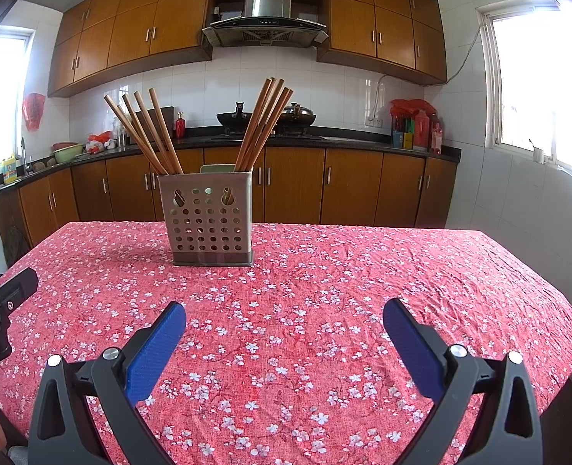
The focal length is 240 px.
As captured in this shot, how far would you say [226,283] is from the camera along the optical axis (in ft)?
1.031

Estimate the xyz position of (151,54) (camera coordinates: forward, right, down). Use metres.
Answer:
(1.155, -0.975, -1.303)

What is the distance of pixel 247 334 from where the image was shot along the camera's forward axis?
0.771ft

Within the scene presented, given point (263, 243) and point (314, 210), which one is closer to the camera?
point (263, 243)

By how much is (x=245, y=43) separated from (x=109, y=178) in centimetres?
149.7

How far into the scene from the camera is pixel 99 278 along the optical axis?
0.287 metres

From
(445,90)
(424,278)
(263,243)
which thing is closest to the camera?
(424,278)

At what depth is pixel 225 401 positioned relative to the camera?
159 millimetres

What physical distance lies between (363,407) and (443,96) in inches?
93.91

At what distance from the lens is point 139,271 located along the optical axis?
32.0 centimetres

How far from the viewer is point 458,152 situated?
1.501 meters

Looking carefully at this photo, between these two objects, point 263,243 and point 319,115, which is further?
point 319,115

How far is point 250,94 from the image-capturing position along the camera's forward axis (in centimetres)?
172.1

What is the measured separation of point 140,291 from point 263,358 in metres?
0.197

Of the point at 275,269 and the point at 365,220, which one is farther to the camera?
the point at 365,220

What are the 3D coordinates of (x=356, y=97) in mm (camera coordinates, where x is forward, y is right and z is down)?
(1807, 627, -1203)

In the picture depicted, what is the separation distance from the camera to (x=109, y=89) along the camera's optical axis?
4.844 ft

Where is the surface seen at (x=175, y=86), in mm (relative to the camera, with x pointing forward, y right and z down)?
(1601, -942, -1250)

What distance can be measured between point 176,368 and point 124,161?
62.79 inches

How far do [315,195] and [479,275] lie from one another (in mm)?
1263

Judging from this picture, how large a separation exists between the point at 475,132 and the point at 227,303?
79.87 inches

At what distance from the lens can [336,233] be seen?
486 mm

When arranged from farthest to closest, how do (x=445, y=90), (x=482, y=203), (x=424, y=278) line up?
(x=445, y=90)
(x=482, y=203)
(x=424, y=278)
